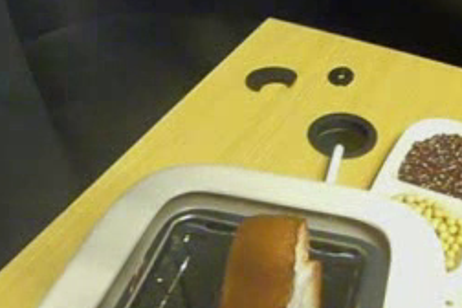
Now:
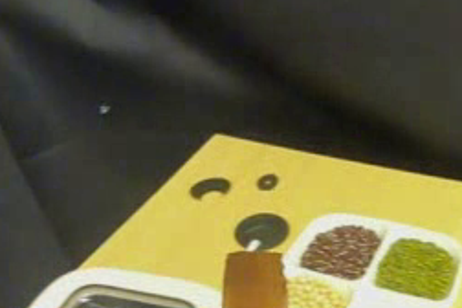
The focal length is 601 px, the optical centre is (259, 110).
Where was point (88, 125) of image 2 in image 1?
[109, 2]
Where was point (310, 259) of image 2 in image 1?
[412, 172]
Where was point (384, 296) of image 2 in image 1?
out of view
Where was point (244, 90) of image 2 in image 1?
out of view
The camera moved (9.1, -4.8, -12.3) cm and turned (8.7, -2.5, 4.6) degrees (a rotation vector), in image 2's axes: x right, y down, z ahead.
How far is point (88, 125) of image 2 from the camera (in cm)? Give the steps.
Same point in image 1: (109, 2)
Lens distortion: too large to triangulate
Depth ≈ 89.1 cm
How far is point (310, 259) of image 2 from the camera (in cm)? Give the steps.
Same point in image 1: (412, 172)
Lens distortion: too large to triangulate
Depth ≈ 52.7 cm
